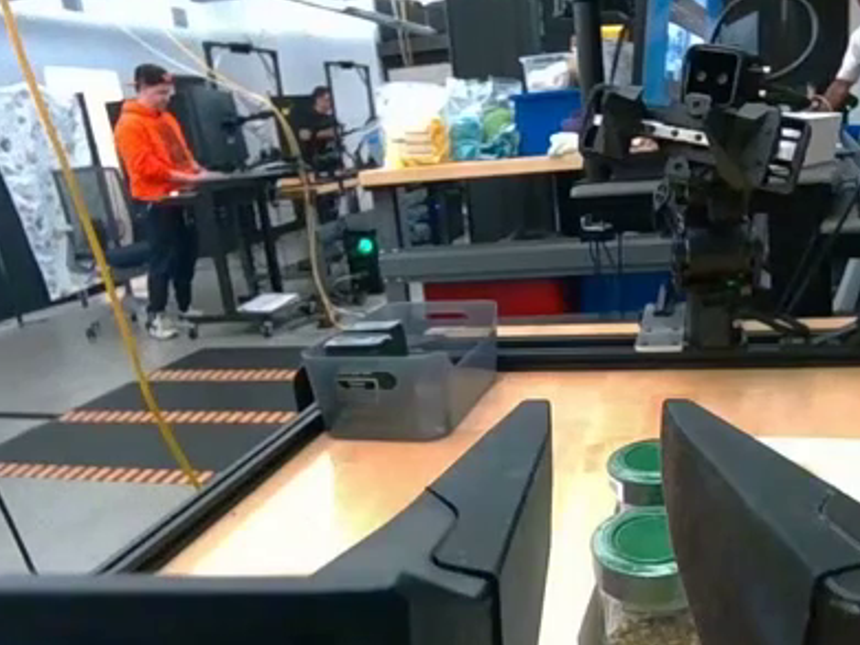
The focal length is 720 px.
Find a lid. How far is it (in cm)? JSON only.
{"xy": [638, 571], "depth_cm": 24.0}
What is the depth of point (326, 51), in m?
5.28
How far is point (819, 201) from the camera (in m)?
1.15
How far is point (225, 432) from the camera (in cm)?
294.9
